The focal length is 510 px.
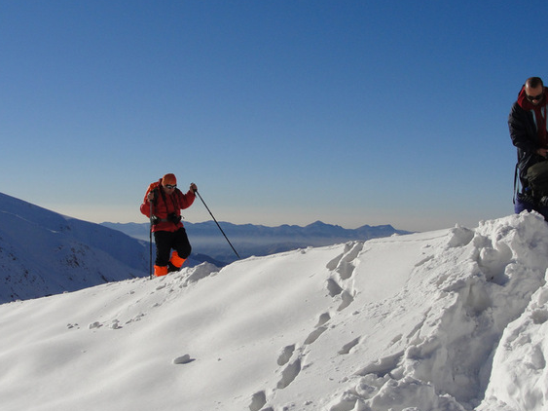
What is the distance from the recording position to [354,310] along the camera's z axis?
486cm

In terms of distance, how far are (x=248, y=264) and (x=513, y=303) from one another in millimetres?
4111

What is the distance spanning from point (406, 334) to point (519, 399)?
107 cm

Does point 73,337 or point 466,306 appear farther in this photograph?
point 73,337

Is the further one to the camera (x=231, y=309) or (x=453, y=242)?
(x=231, y=309)

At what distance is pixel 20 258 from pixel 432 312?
56231mm

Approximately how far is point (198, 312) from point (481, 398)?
363 centimetres

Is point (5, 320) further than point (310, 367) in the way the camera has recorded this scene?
Yes

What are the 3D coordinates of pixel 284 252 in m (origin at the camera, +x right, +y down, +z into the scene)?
(0.15, 0.68, 7.27)

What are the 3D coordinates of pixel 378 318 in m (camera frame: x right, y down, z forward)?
(0.93, 1.01, 4.47)

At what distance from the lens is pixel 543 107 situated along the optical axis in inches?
220

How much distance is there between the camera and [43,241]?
6330 centimetres

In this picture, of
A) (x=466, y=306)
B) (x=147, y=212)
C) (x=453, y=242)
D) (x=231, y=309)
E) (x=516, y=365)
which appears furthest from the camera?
(x=147, y=212)

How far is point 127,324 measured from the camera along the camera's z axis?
6.42 m

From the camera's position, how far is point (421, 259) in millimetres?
5174

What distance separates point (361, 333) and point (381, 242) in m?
2.12

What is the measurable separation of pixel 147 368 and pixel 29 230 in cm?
6696

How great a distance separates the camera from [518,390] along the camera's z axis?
2989 mm

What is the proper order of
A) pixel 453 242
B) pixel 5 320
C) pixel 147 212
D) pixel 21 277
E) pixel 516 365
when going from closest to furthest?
pixel 516 365, pixel 453 242, pixel 5 320, pixel 147 212, pixel 21 277

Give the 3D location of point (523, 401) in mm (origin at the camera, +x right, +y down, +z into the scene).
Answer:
(1461, 1151, 2930)

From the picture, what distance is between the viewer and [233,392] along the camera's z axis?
13.5 feet

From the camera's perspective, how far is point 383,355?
376cm

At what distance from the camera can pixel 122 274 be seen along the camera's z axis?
2622 inches
